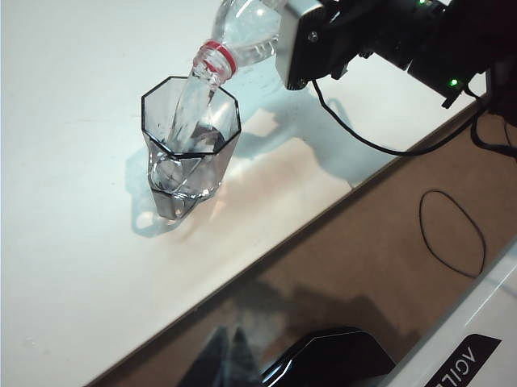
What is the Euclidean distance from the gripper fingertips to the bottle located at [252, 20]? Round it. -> 27 centimetres.
